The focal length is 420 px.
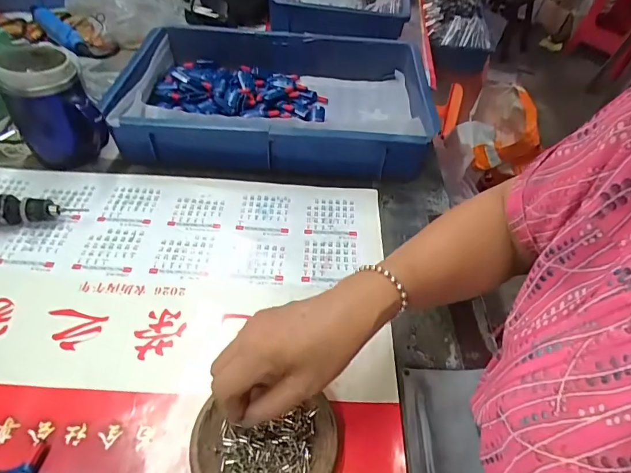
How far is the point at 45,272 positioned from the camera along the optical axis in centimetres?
44.1

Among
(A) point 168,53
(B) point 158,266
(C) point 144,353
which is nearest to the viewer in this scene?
(C) point 144,353

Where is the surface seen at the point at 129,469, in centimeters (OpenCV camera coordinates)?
(-14.3, 17.9, 32.4)

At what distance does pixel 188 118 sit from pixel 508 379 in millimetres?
436

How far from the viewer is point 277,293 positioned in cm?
44.2

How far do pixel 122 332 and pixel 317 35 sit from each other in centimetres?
55.6

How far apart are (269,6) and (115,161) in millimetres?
466

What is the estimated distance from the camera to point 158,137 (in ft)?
1.724

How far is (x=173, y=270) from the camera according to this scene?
454 mm

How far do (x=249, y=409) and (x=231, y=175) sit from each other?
0.322 meters

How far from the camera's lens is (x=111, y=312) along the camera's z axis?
416 millimetres

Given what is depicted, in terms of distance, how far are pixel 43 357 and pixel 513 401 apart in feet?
1.268

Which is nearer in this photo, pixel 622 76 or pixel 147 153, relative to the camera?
pixel 147 153

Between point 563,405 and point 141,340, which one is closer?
point 563,405

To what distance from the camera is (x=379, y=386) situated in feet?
1.238

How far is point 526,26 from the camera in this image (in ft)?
7.061

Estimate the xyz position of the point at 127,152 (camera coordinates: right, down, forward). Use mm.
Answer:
(-248, -111, 557)

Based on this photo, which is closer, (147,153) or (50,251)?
(50,251)

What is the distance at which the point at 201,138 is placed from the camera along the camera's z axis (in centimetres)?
52.6

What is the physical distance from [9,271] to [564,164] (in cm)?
51.6

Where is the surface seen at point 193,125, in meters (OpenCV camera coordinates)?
(-0.146, -0.134, 0.507)

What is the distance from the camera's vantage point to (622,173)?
0.218 metres

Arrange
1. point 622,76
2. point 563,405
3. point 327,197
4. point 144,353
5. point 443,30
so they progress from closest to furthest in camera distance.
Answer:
point 563,405, point 144,353, point 327,197, point 443,30, point 622,76
